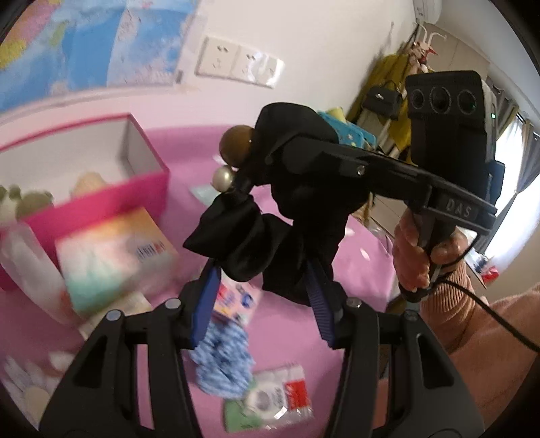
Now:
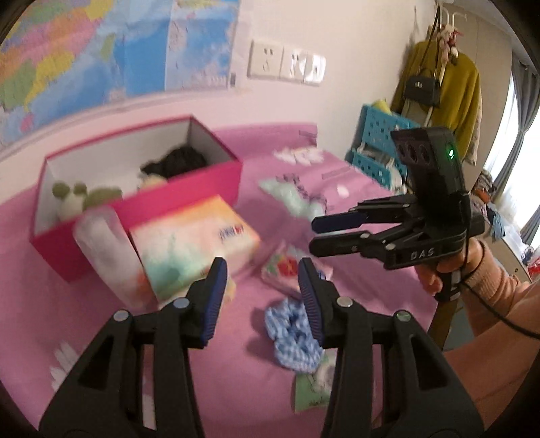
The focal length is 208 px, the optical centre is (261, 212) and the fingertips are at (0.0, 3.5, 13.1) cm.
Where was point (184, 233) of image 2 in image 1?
[104, 249]
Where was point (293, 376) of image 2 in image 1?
[222, 402]
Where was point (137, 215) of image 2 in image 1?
[62, 227]
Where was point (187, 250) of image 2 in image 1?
[105, 268]
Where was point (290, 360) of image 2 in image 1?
[213, 388]
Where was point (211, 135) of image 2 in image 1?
[144, 138]
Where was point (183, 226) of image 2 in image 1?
[103, 241]
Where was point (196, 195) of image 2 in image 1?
[119, 207]
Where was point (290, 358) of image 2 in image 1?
[213, 386]
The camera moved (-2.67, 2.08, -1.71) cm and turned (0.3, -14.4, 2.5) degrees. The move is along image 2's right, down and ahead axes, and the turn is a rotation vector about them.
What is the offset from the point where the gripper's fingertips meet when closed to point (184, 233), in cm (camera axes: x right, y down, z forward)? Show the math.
Match in image 1: (104, 249)
Lens distortion: too large to triangulate
Estimated depth ~ 20.4 cm
Right of the camera ~ -7.9 cm
Down from the camera ~ 2.2 cm
Offset = (right, down, depth) - fingertips = (-7.9, 2.2, 20.4) - (0.0, 3.5, 13.1) = (-7.9, -1.3, 7.3) cm
Would closing now pinch that exact spot? no
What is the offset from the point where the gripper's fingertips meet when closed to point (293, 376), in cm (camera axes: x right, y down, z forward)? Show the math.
Match in image 1: (222, 402)
Lens distortion: too large to triangulate
Estimated depth ~ 15.9 cm
Right of the camera ~ 3.3 cm
Down from the camera ~ 16.6 cm
Offset = (right, down, depth) - fingertips = (3.3, 16.6, 15.9) - (0.0, 3.5, 13.1) = (3.3, 13.1, 2.8) cm
Would closing now pinch that exact spot? no
